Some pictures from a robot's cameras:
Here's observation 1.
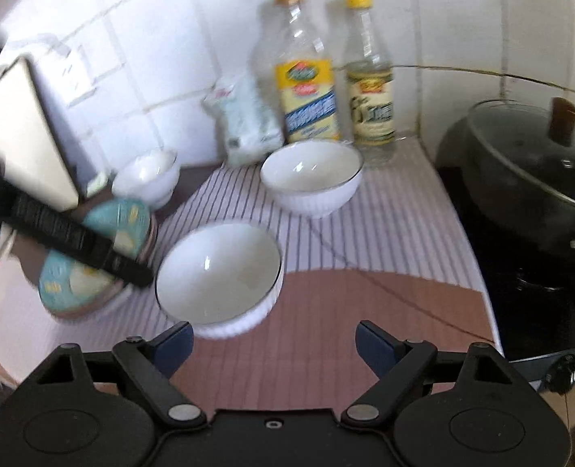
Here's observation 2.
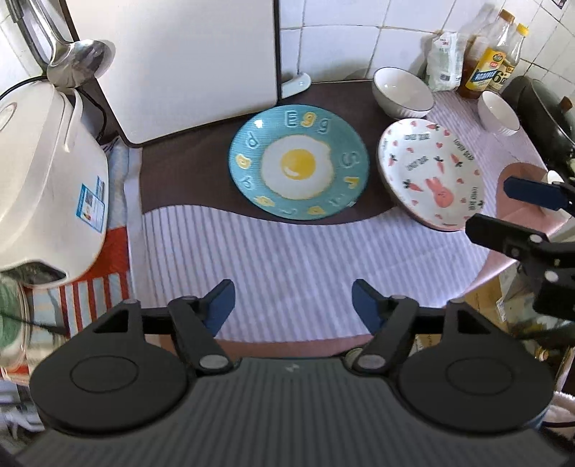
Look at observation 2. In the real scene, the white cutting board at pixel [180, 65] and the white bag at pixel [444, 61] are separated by 49.5 cm, point to point.
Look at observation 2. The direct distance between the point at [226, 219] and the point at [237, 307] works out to 11.5 cm.
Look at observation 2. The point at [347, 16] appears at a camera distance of 32.9 cm.
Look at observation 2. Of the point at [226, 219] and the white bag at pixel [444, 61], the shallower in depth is the point at [226, 219].
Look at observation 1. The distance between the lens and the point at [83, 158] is 50.1 cm.
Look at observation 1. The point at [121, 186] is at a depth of 42.3 cm.
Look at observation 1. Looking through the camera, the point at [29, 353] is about 24.5 cm away.
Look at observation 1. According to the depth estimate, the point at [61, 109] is 42.0 cm from the camera.
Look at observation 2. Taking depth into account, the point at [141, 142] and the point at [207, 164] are 12.8 cm apart.
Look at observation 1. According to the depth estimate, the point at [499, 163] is 23.8 cm from the camera.
